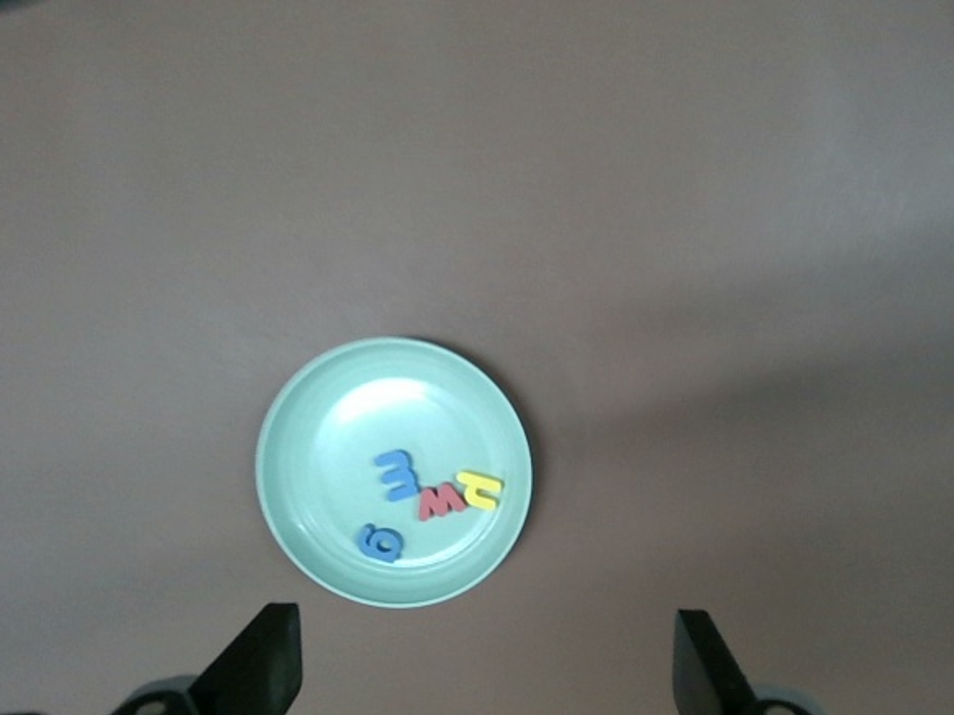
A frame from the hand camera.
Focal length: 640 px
Operator: Tell me which way, left or right, the TCP should go for the green plate at (377, 397).
Robot: Left.
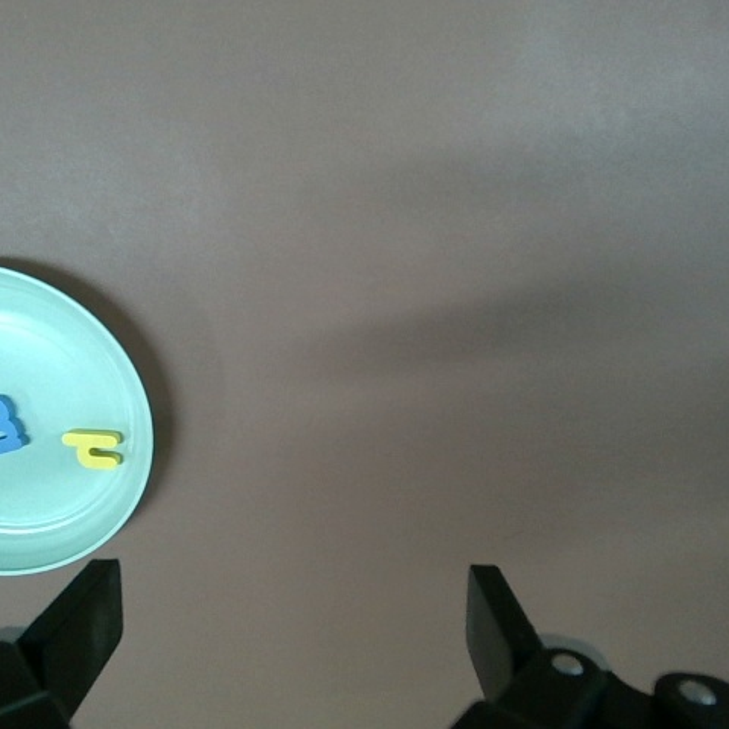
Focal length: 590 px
Operator: Tell me which way, left or right, the TCP should go for the small yellow hooked foam letter at (87, 441).
Robot: Left.
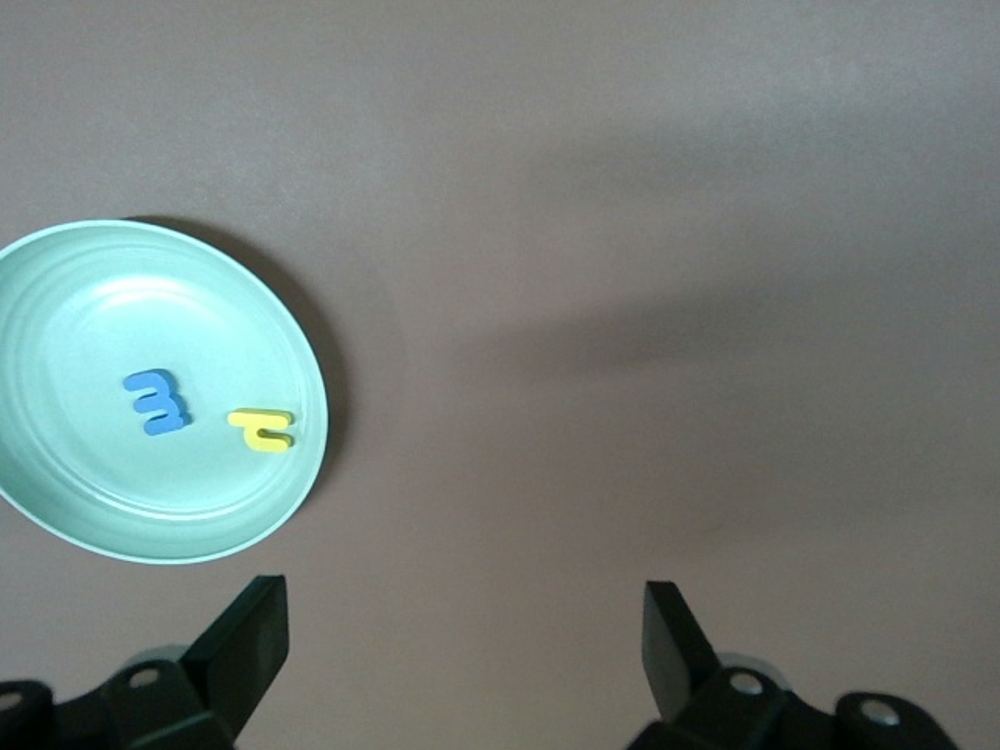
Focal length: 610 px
Operator: Tell me which way, left or right, the TCP should go for the small yellow hooked foam letter at (258, 422).
Robot: Left.
